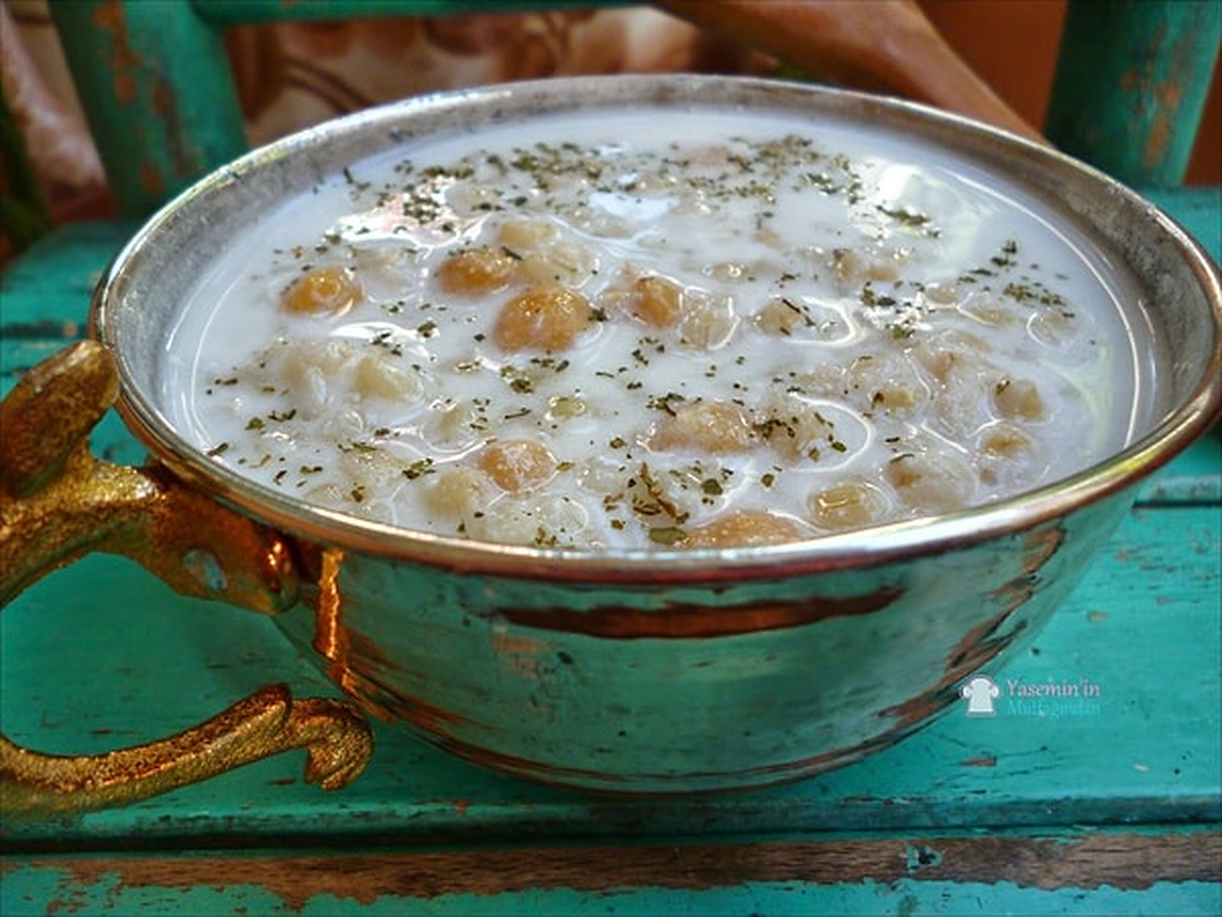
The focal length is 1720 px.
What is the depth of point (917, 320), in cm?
21.2
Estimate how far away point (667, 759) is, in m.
0.17
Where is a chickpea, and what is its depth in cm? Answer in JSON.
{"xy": [742, 530], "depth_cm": 16.9}
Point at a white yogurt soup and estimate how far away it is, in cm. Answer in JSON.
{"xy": [654, 339], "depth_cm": 20.8}
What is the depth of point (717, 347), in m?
0.21
